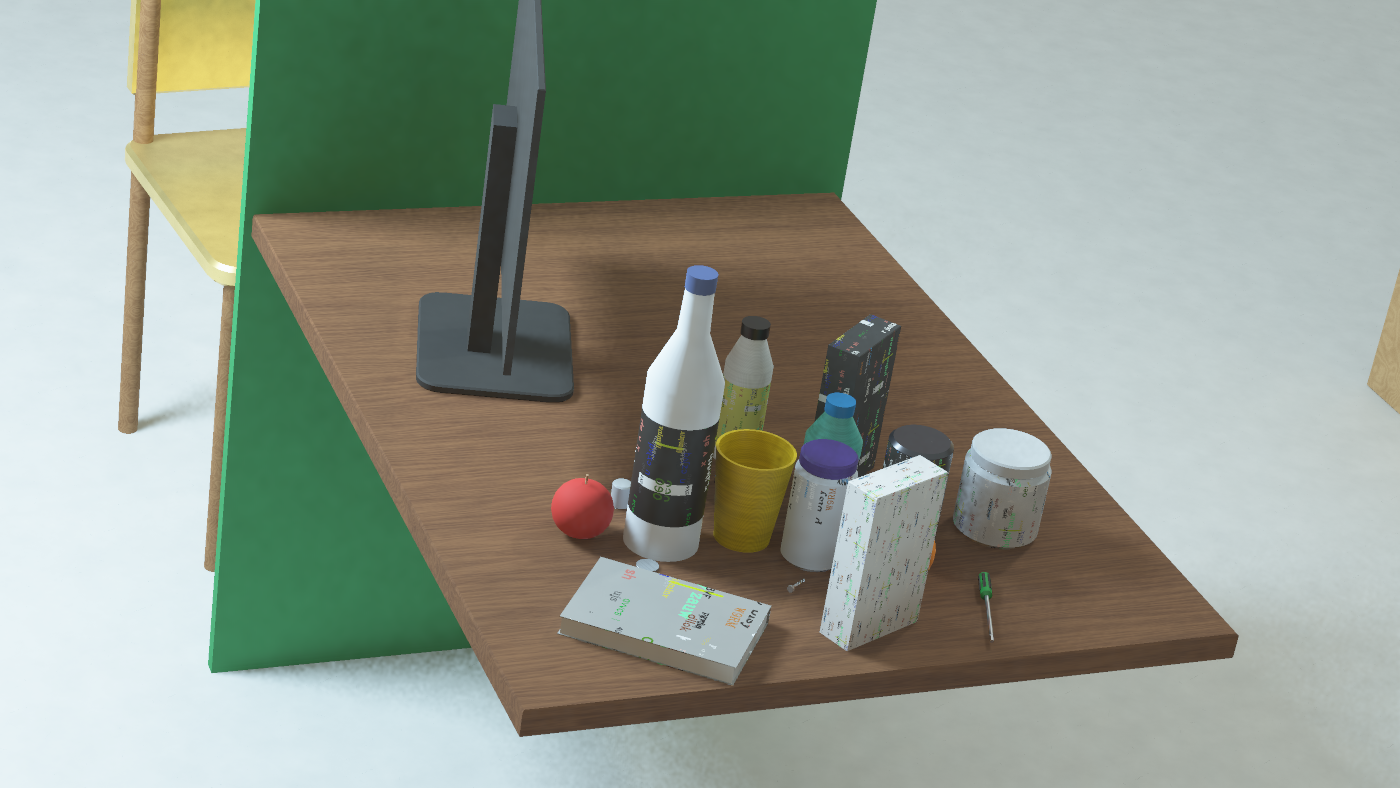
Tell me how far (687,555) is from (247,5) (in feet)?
4.701

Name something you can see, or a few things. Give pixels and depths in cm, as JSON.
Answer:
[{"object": "book", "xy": [665, 620], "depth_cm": 275.2}, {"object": "jar", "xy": [1003, 489], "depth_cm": 295.5}]

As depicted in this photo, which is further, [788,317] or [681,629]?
[788,317]

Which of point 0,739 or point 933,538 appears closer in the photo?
point 933,538

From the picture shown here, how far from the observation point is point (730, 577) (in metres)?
2.874

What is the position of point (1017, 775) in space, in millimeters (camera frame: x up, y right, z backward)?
(-494, 411, -3786)

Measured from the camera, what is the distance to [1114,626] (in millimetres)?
2894

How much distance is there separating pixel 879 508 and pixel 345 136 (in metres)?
1.004

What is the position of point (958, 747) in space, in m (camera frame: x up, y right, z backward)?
(-0.462, 0.338, -3.823)

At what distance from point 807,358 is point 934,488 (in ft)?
1.856

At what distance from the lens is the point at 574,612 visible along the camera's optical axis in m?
2.742

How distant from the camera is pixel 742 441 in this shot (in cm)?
293.0

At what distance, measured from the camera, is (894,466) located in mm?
2764

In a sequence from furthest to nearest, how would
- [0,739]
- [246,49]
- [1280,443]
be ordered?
[1280,443] > [246,49] > [0,739]

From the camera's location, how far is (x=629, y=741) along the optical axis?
3732mm

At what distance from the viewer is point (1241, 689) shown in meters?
4.042

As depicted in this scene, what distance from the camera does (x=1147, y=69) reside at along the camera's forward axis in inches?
239.77

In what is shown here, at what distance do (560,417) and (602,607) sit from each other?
0.397m
